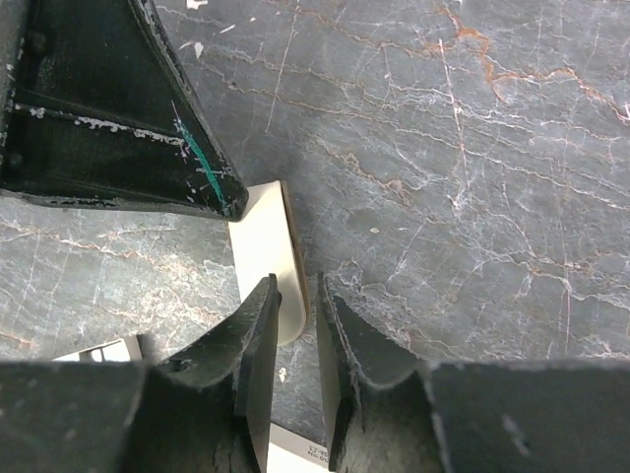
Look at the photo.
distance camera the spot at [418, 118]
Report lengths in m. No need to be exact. about 0.20 m
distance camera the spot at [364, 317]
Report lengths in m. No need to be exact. about 0.19 m
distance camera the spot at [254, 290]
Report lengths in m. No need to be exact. about 0.13 m
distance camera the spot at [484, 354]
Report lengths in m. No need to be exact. about 0.18 m
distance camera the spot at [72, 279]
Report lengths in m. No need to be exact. about 0.19 m
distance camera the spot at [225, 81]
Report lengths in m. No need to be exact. about 0.20 m
